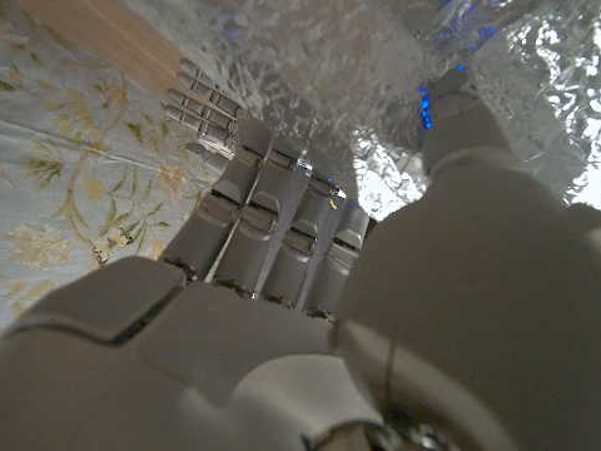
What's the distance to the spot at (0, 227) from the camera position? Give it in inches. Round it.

16 in.

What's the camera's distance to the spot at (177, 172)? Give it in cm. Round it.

74 cm.

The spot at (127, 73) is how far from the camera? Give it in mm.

587 mm.

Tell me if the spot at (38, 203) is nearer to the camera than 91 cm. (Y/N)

Y.

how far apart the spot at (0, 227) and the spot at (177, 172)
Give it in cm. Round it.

38 cm.

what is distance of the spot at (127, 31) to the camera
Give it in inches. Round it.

16 in.

